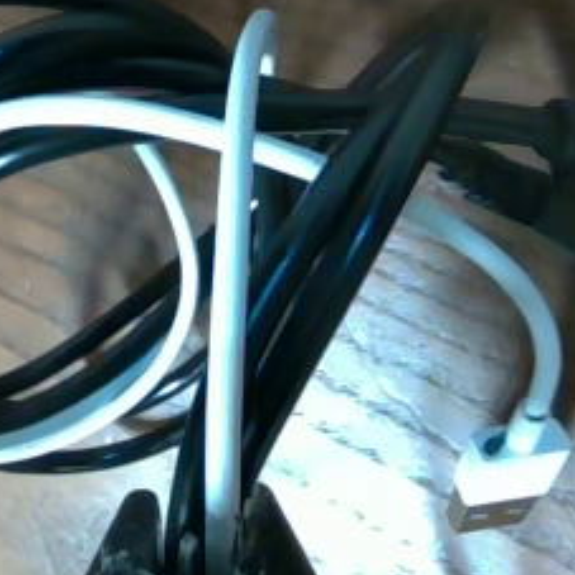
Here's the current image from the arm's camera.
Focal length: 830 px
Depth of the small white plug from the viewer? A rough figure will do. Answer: 5 inches
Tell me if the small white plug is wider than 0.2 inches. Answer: Yes
